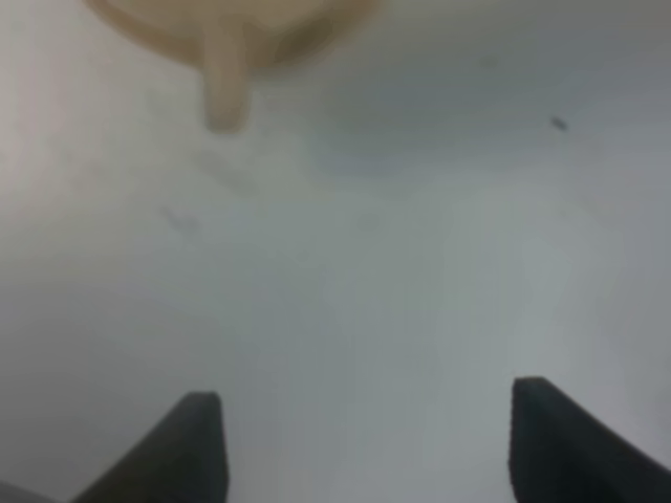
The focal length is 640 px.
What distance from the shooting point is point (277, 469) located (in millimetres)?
276

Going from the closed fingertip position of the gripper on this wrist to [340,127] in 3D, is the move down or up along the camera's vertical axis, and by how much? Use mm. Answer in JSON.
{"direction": "up", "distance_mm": 73}

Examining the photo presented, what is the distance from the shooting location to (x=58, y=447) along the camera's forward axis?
10.02 inches

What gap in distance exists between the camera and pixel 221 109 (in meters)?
0.211

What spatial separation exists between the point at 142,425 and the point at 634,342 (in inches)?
8.22

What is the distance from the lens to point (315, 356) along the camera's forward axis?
25.6cm

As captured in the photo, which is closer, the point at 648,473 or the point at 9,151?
the point at 648,473

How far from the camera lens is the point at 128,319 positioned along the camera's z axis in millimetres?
237

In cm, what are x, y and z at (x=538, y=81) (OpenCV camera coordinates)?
(6.9, -5.9, 22.2)

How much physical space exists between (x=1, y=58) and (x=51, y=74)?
0.049 ft

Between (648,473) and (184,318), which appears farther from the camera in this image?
(184,318)

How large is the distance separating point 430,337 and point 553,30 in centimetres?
12.3

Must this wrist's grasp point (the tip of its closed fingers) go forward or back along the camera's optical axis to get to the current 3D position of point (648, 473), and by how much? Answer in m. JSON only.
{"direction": "back", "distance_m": 0.037}

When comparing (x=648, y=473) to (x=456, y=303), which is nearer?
(x=648, y=473)

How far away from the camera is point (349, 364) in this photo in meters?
0.260

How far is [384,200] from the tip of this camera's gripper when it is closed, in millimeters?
123

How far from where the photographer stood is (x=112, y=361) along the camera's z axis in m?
0.243

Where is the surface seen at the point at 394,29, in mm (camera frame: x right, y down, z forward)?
(18, -72, 208)

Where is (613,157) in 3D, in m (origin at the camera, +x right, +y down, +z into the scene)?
(0.102, -0.035, 0.239)

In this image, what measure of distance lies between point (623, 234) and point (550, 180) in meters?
0.041

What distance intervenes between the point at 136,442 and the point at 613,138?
218 millimetres

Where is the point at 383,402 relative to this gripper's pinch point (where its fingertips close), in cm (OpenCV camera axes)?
(1.7, 3.4, 15.1)

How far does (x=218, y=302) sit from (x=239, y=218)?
3.5 centimetres

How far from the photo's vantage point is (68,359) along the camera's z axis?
9.44 inches

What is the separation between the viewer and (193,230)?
22.7cm
